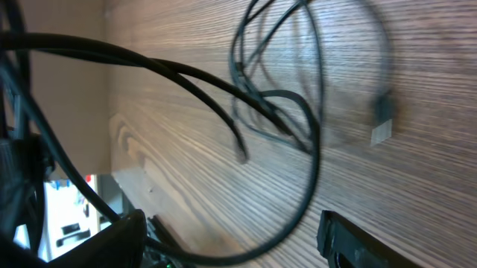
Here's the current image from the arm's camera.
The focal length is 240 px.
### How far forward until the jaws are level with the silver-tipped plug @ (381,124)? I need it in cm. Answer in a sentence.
Along the gripper's pointing direction, the silver-tipped plug @ (381,124) lies ahead of the fingertips by 8.2cm.

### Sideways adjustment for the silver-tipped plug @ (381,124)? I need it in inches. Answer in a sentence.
Relative to the jaws, the side-to-side position of the silver-tipped plug @ (381,124) is 3.9in to the right.

